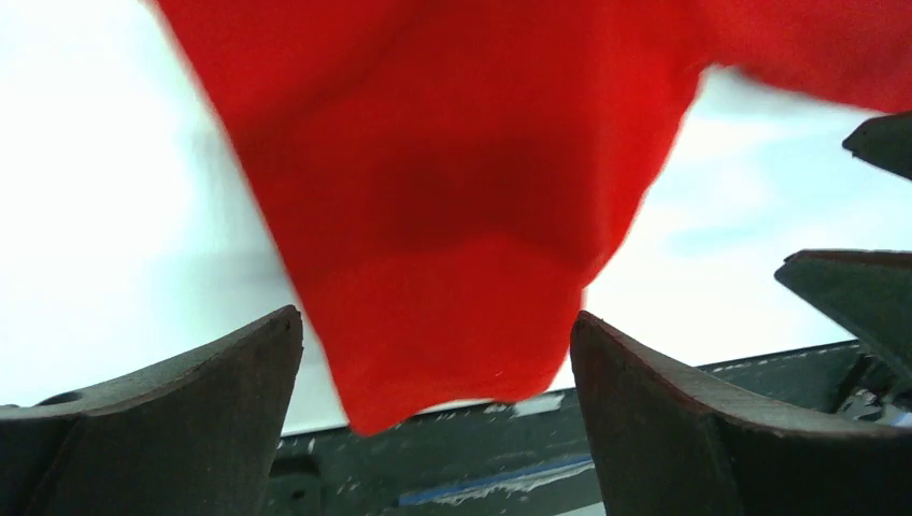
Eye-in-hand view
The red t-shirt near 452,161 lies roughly 5 centimetres from the fingertips.
